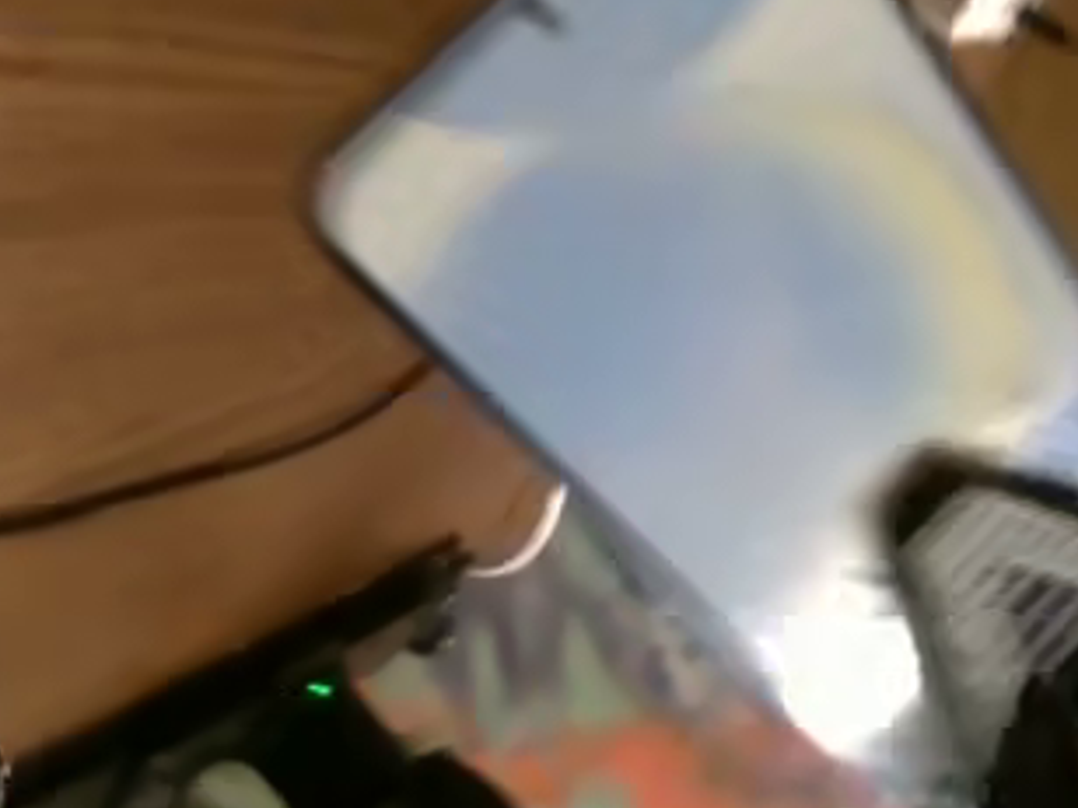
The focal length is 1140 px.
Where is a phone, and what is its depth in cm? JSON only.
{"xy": [680, 208], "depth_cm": 14.1}
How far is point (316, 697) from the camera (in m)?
0.547
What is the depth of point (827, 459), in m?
0.157
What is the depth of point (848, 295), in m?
0.151
